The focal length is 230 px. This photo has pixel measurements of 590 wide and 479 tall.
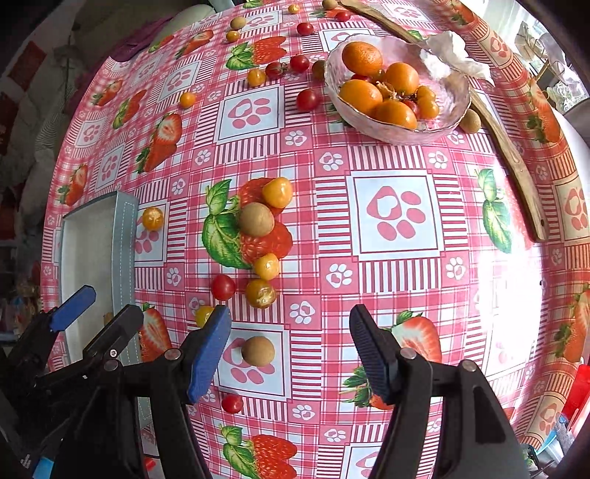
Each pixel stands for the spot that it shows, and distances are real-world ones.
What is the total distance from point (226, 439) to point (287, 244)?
0.716 ft

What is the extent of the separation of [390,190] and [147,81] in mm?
450

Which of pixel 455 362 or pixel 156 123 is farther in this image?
pixel 156 123

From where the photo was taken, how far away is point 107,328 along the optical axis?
97 mm

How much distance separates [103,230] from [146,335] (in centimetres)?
16.4

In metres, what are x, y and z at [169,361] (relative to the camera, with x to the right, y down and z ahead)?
(-0.045, 0.041, 0.068)

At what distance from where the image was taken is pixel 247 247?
188 millimetres

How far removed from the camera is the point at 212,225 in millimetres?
198

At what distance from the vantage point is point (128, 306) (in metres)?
0.12

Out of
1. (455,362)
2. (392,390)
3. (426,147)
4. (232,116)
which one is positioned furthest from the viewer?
(232,116)

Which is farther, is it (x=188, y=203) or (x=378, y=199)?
(x=188, y=203)

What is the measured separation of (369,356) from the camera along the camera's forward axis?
0.08m

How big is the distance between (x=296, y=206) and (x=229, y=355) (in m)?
0.14

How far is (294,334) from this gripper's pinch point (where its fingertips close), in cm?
5.2

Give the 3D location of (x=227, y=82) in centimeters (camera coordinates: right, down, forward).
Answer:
(-7.7, -21.1, 21.8)

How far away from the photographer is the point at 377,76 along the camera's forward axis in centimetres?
15.2

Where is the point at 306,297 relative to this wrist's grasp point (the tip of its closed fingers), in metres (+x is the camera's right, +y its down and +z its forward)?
(0.012, -0.001, 0.043)

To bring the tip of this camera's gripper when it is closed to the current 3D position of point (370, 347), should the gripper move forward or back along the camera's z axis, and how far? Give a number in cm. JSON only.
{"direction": "back", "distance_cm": 4.7}

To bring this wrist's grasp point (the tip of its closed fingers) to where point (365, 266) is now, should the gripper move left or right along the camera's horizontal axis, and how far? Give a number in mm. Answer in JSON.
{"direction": "right", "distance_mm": 57}

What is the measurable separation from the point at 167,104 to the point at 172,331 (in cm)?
29.8

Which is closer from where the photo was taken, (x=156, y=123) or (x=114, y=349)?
(x=114, y=349)

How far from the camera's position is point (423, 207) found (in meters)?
0.16

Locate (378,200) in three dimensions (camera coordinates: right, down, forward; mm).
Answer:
(71, -41, 167)

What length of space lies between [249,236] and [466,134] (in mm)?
235

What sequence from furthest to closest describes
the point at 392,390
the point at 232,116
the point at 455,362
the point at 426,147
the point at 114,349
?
the point at 232,116 → the point at 426,147 → the point at 455,362 → the point at 114,349 → the point at 392,390

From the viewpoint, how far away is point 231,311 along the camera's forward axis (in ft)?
0.61

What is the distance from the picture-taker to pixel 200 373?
70 millimetres
